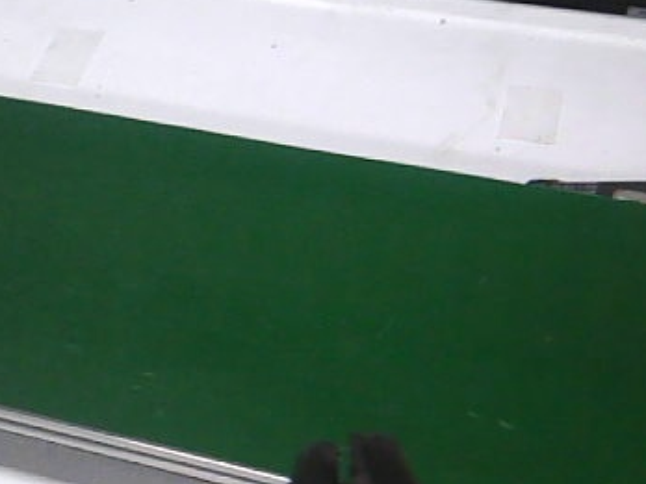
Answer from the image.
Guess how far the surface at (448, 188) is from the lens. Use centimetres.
Approximately 38.1 centimetres.
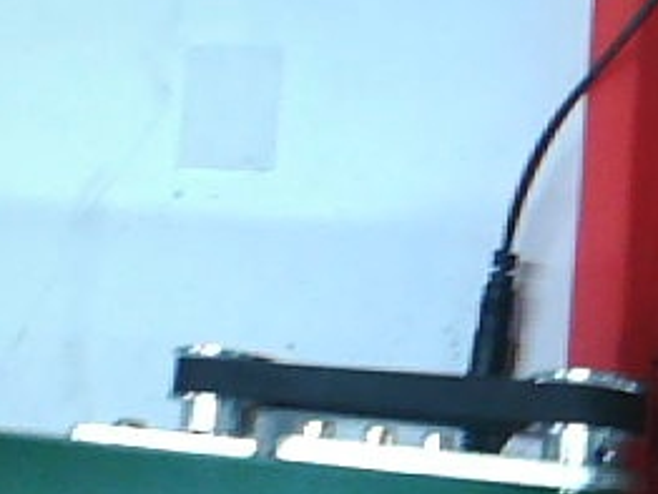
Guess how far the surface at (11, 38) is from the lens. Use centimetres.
Approximately 39.4 centimetres.
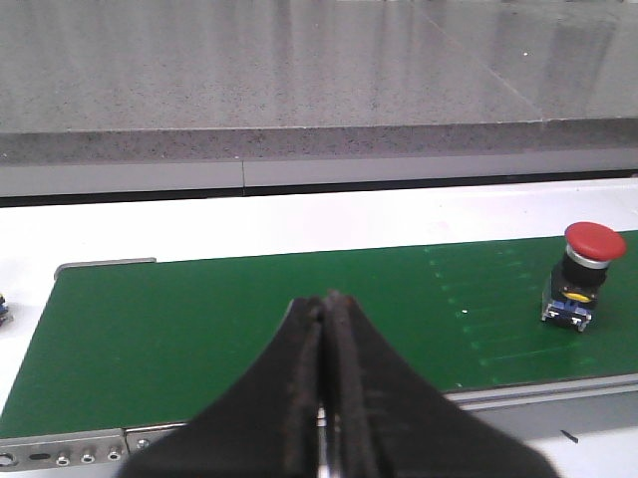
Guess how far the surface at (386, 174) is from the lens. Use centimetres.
Approximately 63.2 centimetres.
